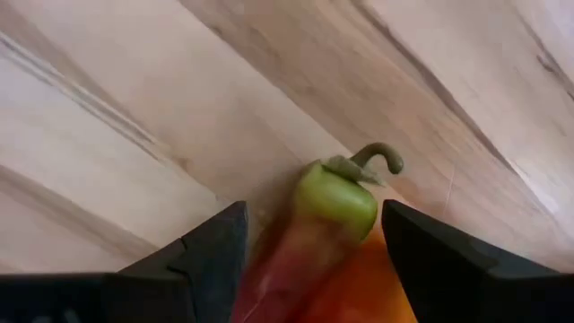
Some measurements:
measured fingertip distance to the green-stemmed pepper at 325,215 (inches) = 0.3
